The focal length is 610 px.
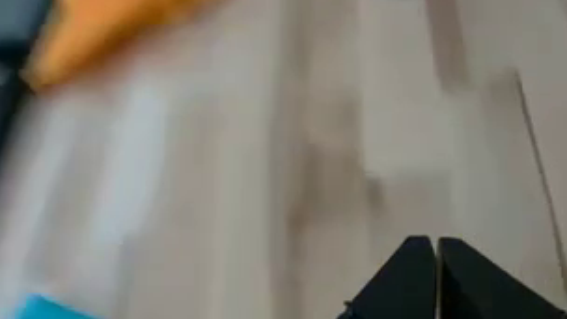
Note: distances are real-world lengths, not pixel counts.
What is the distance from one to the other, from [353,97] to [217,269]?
12.1 cm

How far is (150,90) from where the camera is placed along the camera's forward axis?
1.456 feet

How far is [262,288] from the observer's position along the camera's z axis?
0.304 meters

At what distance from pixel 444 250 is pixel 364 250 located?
0.639ft

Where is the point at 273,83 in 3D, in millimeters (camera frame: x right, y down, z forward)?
(-5, -48, 389)

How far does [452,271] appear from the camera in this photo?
8.6 centimetres

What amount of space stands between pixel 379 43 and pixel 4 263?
0.883 feet

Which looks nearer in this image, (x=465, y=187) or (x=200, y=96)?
(x=465, y=187)

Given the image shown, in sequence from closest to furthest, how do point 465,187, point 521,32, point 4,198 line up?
point 465,187 → point 521,32 → point 4,198

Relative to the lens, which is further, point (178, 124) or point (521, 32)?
point (178, 124)

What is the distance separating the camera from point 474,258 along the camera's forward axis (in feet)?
0.298

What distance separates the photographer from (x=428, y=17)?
0.357 metres

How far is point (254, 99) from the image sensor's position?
1.275ft

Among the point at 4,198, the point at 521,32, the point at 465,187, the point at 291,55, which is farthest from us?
the point at 4,198

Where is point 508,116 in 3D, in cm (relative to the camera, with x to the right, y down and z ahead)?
(11.3, -2.2, 29.1)

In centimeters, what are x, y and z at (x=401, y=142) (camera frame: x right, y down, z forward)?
(6.3, -0.9, 31.4)

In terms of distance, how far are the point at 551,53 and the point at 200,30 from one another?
0.257 meters

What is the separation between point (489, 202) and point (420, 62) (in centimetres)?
10.4

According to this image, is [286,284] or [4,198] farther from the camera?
[4,198]

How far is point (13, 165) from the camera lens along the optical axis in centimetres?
46.5

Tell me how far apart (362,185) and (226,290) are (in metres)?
0.087

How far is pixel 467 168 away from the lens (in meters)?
0.286

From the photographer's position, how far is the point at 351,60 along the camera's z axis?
0.368 metres
